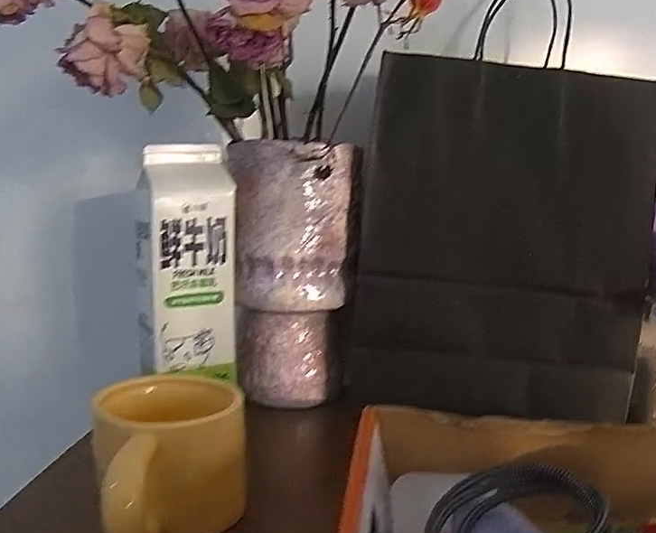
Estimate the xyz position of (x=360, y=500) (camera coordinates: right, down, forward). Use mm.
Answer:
(13, 104, 289)

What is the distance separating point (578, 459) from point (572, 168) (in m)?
0.265

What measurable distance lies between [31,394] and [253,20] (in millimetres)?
544

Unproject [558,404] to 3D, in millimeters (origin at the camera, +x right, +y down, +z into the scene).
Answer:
(204, 120, 565)

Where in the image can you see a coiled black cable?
(520, 523)

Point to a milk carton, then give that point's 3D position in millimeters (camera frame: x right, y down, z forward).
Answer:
(190,261), at (-113, -6, 549)

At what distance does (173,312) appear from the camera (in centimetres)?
54.7

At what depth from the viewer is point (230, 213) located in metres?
0.562

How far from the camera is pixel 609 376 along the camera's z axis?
55.3 centimetres

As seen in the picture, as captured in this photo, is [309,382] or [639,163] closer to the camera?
[639,163]

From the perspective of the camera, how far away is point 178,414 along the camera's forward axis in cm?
43.4

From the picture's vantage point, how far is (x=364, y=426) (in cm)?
37.9

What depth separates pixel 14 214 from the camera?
0.756 m

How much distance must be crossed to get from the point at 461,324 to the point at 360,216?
13.4 centimetres

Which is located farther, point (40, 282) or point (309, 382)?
point (40, 282)

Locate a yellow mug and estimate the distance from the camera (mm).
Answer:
(172,473), 358 mm

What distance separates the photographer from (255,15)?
0.479m

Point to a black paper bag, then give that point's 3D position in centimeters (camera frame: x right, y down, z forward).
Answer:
[501, 238], at (14.7, -2.5, 56.6)

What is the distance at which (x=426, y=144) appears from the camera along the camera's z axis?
573mm

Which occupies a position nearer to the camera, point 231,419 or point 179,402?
point 231,419

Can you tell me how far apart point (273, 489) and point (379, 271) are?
21.9 cm
